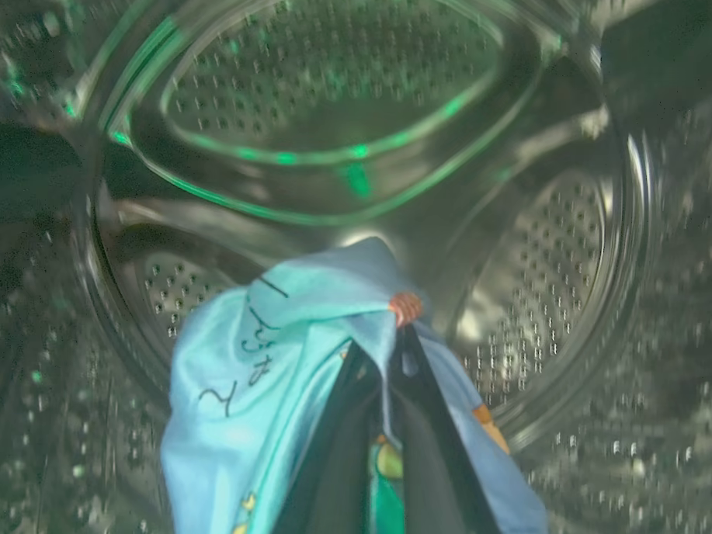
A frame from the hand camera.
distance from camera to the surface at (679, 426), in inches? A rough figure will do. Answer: The camera is 9 inches from the surface at (679, 426).
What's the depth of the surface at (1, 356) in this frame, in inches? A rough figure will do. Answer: 10 inches.
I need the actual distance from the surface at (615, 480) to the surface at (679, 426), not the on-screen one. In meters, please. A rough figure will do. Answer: Close to 0.06 meters.
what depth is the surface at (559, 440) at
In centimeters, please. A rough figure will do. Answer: Roughly 32 centimeters.
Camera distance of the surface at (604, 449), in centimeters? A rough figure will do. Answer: Roughly 29 centimeters from the viewpoint.
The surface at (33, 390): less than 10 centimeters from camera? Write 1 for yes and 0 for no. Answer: 0
